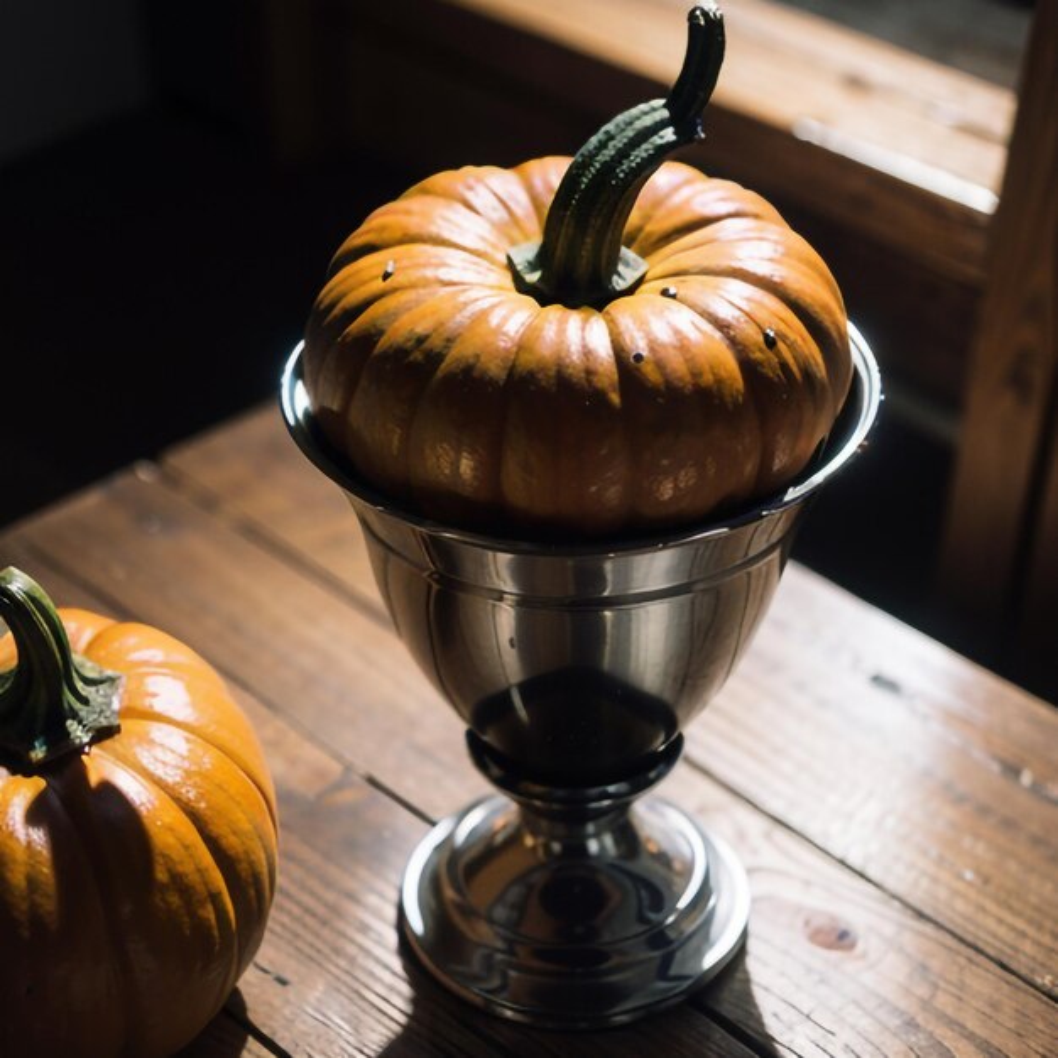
- How much length does the goblet base @ (x=573, y=911) have?
[A] 53 mm
[B] 103 mm
- B
- What's the biggest dimension of the metal cup rim @ (x=599, y=546)?
[A] 144 mm
[B] 66 mm
[C] 691 mm
[D] 316 mm
- A
- Now find how far the metal cup rim @ (x=599, y=546) is from the goblet base @ (x=573, y=911).
[A] 74 mm
[B] 162 mm
- B
- Where along the depth axis is the goblet base @ (x=573, y=911), counting from the camera?
[A] 2395 mm
[B] 4213 mm
[C] 1361 mm
[D] 774 mm
- D
